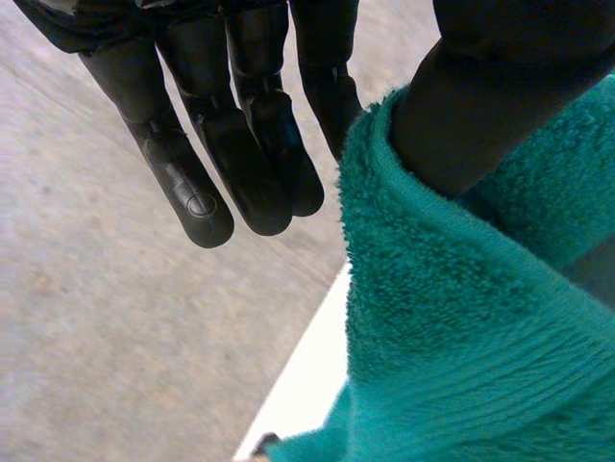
At what distance from the camera does the spot at (59, 284) appear, in metres? -> 0.579 m.
does the spot at (147, 440) exceed 1 m in distance from the camera -> No.
Depth to the spot at (98, 301), please. [metres] -> 0.594 m.
